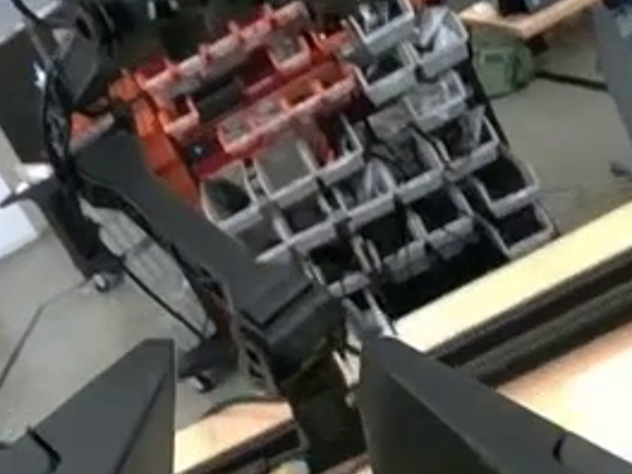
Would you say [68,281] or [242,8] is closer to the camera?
[242,8]

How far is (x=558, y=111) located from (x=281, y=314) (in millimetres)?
3373

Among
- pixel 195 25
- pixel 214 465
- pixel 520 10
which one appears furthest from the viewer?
pixel 520 10

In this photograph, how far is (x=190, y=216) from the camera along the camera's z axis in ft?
2.241

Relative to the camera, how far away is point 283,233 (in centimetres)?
230.7

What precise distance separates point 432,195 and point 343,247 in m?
0.295

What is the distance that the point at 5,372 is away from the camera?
3.950 metres

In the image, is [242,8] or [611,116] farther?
[611,116]

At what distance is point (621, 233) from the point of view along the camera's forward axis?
779 mm

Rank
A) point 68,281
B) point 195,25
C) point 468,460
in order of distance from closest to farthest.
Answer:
1. point 468,460
2. point 195,25
3. point 68,281

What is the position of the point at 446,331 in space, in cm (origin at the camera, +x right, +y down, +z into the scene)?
(12.0, 9.0, 76.5)

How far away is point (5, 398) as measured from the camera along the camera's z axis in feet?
12.050

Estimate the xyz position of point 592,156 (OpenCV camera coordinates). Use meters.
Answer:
(1.022, -0.303, 3.119)

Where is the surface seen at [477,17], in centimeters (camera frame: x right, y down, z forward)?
(47.0, -65.6, 241.9)

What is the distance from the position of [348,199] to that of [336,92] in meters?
0.315

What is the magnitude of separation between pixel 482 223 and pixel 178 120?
937mm

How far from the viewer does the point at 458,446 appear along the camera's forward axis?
0.078m

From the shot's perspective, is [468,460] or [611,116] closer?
[468,460]

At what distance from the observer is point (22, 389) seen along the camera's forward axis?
3659 mm

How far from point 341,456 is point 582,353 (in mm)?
208

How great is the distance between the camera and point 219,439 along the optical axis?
77.7 centimetres

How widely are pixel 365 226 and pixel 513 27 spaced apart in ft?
2.199

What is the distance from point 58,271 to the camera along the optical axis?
4.696m
